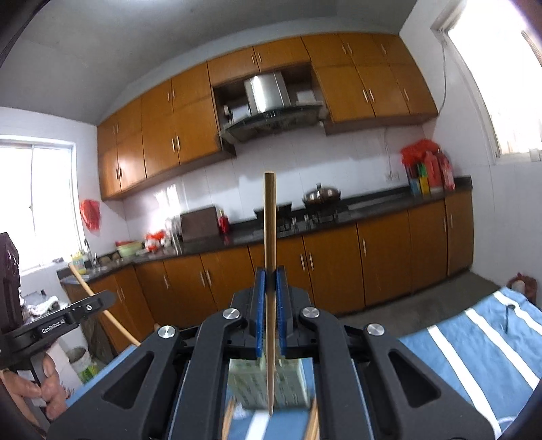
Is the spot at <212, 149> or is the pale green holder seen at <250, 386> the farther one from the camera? The spot at <212, 149>, I'd say.
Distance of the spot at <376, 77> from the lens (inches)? Estimated at 52.4 in.
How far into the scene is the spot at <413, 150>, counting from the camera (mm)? Looks like 1548 mm.
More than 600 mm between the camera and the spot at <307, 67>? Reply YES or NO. YES.
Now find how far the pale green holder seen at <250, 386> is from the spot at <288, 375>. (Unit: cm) Roughly 7.3 cm.
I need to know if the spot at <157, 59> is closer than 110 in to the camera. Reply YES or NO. YES.
